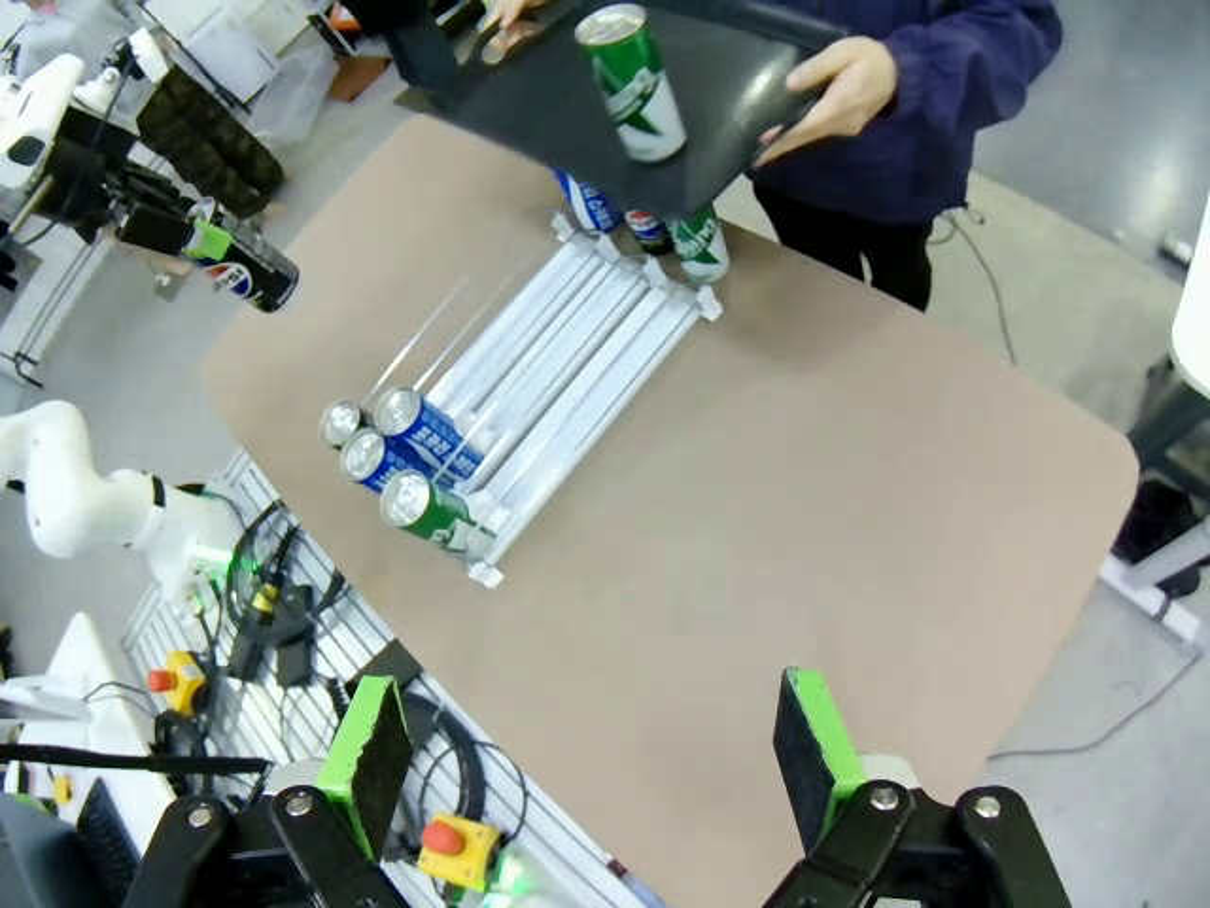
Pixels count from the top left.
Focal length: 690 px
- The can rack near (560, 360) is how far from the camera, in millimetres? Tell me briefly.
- The can rack near (560, 360) sits 752 mm from the camera.
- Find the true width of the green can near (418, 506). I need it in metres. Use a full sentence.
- The real width of the green can near (418, 506) is roughly 0.046 m.
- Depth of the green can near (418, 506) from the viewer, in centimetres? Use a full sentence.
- The camera is separated from the green can near (418, 506) by 58.2 cm.
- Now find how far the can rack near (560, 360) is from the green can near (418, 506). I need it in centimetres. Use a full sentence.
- The green can near (418, 506) and the can rack near (560, 360) sit about 25.4 cm from each other.
